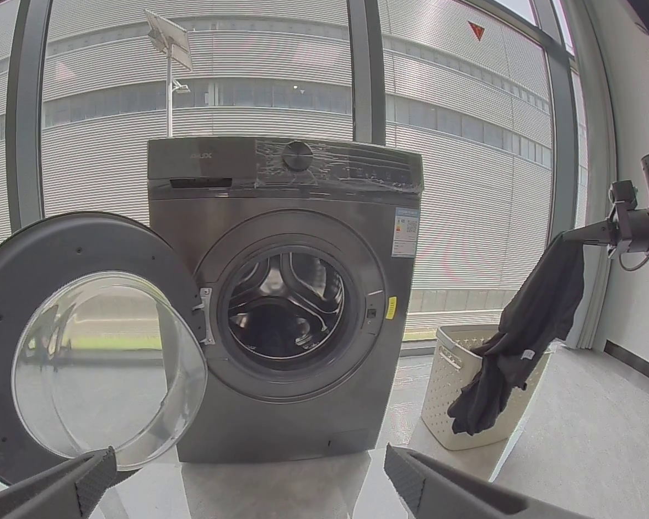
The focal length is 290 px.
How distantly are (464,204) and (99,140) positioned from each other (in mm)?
1727

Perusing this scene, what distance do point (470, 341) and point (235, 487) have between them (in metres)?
0.922

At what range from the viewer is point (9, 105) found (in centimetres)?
65.2

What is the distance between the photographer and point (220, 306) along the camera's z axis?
569 millimetres

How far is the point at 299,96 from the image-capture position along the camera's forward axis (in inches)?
46.59

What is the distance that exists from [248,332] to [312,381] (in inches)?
7.90

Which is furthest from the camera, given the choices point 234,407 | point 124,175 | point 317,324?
point 124,175

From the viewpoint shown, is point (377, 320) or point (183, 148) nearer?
point (183, 148)

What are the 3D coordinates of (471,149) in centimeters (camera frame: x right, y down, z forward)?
(76.6, -56.7, 143.8)

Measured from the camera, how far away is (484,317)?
5.615ft

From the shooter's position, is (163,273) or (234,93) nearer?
(163,273)

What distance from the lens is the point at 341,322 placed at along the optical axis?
706 mm

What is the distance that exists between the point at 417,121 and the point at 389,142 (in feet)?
0.625

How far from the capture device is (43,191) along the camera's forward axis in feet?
2.882

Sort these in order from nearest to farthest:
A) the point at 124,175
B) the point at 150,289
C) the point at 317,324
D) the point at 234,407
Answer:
the point at 150,289, the point at 234,407, the point at 317,324, the point at 124,175

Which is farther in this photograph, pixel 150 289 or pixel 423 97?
pixel 423 97

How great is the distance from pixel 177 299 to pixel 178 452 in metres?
0.484

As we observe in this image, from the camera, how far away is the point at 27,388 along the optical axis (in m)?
0.193

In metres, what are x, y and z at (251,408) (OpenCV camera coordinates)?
(-0.166, 0.364, 0.626)

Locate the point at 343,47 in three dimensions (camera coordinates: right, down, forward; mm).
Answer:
(136, -963, 1207)

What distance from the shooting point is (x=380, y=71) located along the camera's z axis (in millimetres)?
1130

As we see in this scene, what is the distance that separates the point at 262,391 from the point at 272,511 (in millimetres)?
311

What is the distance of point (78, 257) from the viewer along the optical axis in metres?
0.274
